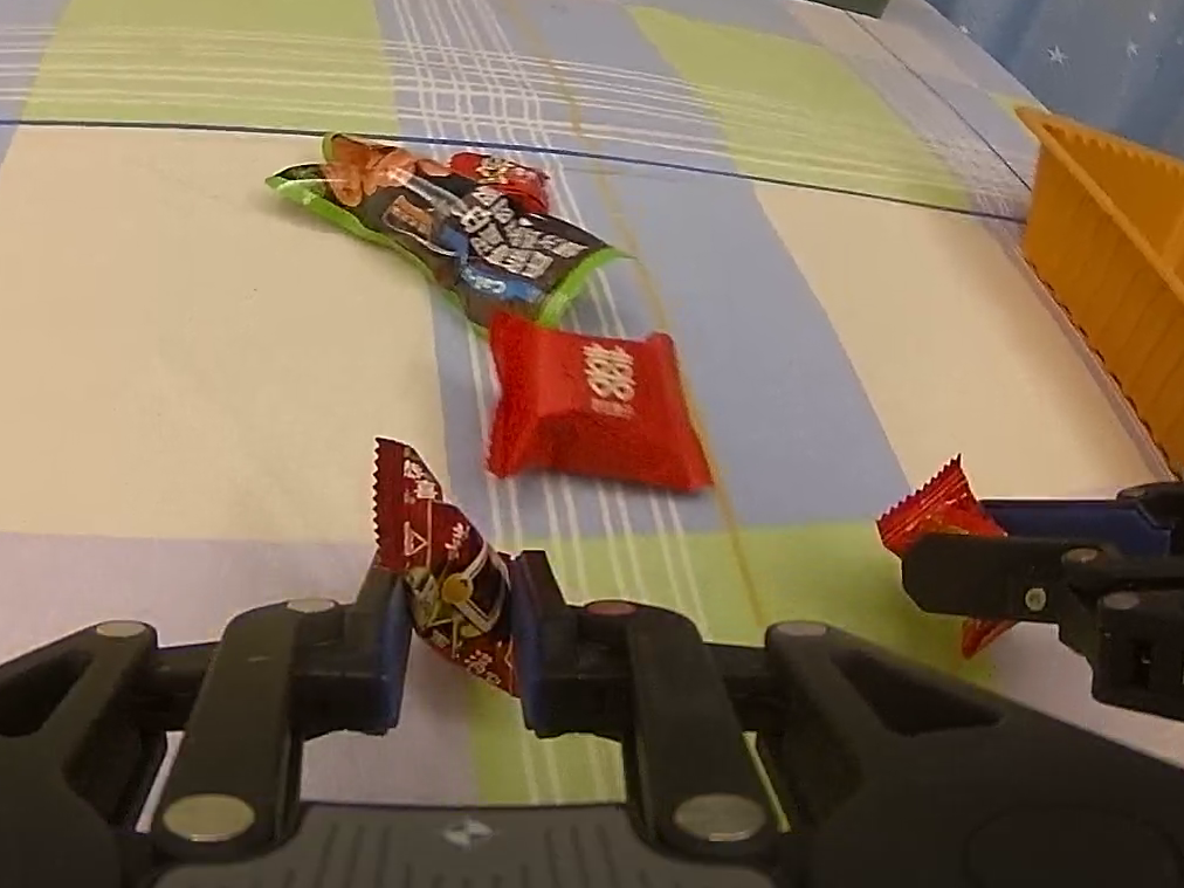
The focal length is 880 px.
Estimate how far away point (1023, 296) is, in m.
0.35
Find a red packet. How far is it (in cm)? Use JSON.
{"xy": [452, 573], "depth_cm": 14.3}
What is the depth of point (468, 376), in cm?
24.5
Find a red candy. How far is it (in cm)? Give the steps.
Pixel: (582, 404)
Edges: (595, 475), (606, 339)
Span in pixels = √((606 - 595)² + (475 - 339)²) = 136 px
Real span ≈ 3.5 cm
Depth = focal length × real span / span in pixels = 880 × 3.5 / 136 = 22.6 cm
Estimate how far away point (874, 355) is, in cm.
29.1
